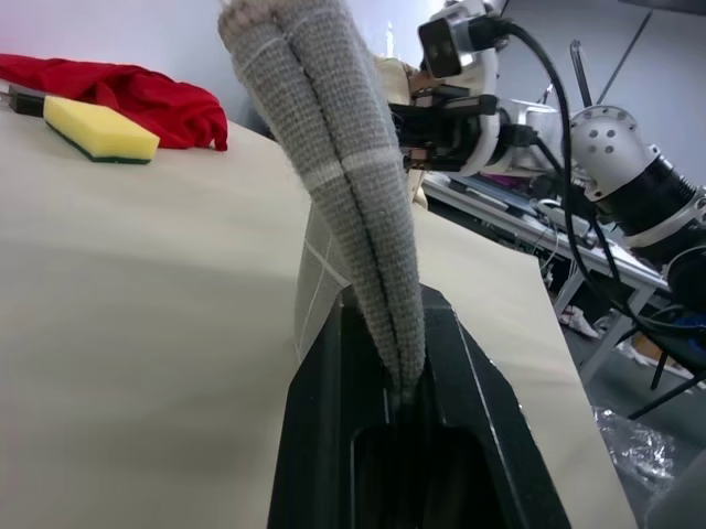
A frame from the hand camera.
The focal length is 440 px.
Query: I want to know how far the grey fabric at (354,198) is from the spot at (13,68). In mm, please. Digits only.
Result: 648
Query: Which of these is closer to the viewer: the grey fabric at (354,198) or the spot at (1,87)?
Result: grey fabric at (354,198)
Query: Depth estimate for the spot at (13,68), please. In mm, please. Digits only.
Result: 512
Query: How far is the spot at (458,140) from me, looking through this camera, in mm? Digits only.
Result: 291
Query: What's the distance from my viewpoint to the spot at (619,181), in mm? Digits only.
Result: 318
